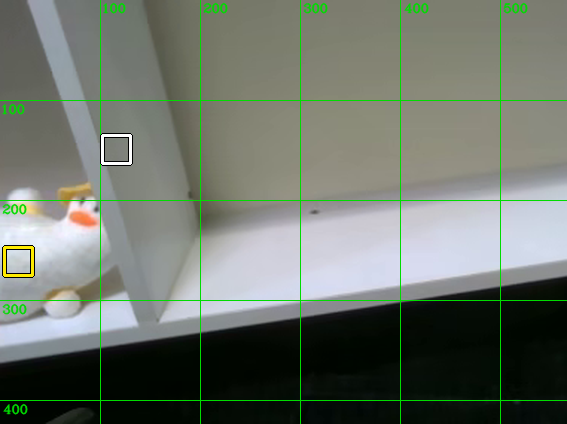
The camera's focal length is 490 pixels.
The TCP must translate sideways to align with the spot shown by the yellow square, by 20 centimeters to the left.
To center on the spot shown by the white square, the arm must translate left.
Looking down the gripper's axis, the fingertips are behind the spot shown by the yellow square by 19 centimeters.
